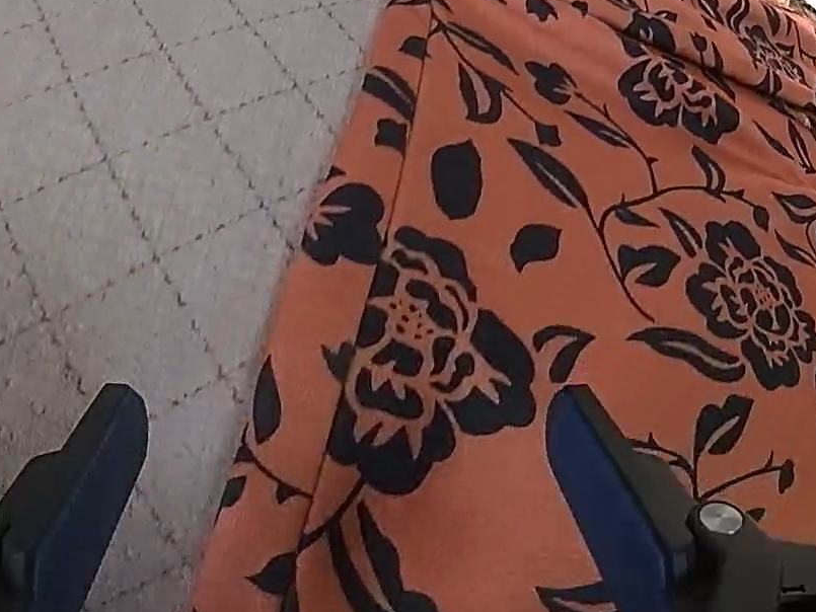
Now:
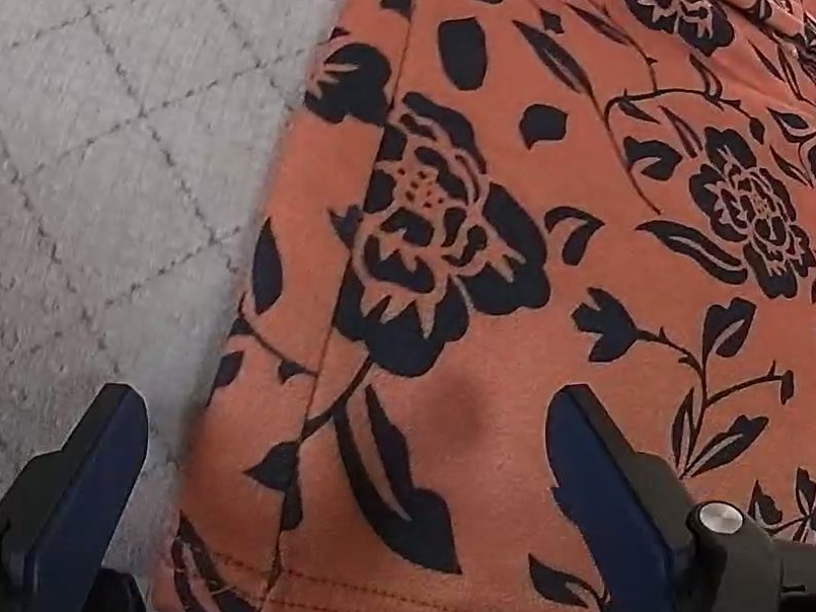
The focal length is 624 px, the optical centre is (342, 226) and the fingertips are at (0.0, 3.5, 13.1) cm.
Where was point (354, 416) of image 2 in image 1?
[347, 530]
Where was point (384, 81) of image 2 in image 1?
[377, 218]
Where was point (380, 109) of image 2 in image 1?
[373, 247]
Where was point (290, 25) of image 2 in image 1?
[291, 164]
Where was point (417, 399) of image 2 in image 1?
[406, 514]
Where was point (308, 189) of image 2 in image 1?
[304, 329]
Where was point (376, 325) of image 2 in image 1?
[368, 450]
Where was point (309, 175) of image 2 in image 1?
[305, 316]
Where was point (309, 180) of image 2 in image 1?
[305, 320]
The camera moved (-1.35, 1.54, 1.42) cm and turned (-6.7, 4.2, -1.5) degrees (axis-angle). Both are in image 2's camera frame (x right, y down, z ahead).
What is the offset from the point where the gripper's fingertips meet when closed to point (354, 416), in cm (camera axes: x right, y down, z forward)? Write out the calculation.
Match in image 1: (347, 530)
Lens distortion: large, but it mostly cancels out here
Corrected for the turn = (347, 530) rotated by (6.7, -4.2, 1.5) degrees = (295, 444)
Shift in x = 295 - 354 = -59 px
Pixels from centre = 295 - 342 = -47 px
Depth = (focal length * move right - pixels from centre * move ahead) / shift = (624 * (-1.35) - (-47) * 1.42) / (-59) = (-842.4 - (-66.74)) / (-59) = -775.66 / (-59) = 13.1 cm
Right of the camera = (x - centre x) * depth / focal length = (354 - 342) * 13.1 / 624 = 0.3 cm
Down from the camera = (y - centre y) * depth / focal length = (416 - 226) * 13.1 / 624 = 4.0 cm
From the fingertips = (right, down, depth) - fingertips = (0.3, 4.0, 13.1) - (0.0, 3.5, 13.1) = (0.3, 0.5, 0.0) cm
Is that point where the fingertips would close? yes
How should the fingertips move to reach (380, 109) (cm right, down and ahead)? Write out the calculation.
Match in image 1: (373, 247)
Lens distortion: small
Corrected for the turn = (373, 247) rotated by (6.7, -4.2, 1.5) degrees = (328, 174)
Shift in y = 174 - 109 = 65 px
Pixels from centre = 174 - 226 = -52 px
Depth = (focal length * move down - pixels from centre * move ahead) / shift = (624 * 1.54 - (-52) * 1.42) / 65 = (960.96 - (-73.84)) / 65 = 1034.8 / 65 = 15.9 cm
Right of the camera = (x - centre x) * depth / focal length = (380 - 342) * 15.9 / 624 = 1.0 cm
Down from the camera = (y - centre y) * depth / focal length = (109 - 226) * 15.9 / 624 = -3.0 cm
From the fingertips = (right, down, depth) - fingertips = (1.0, -3.0, 15.9) - (0.0, 3.5, 13.1) = (1.0, -6.5, 2.8) cm
Is that point where the fingertips would close? no
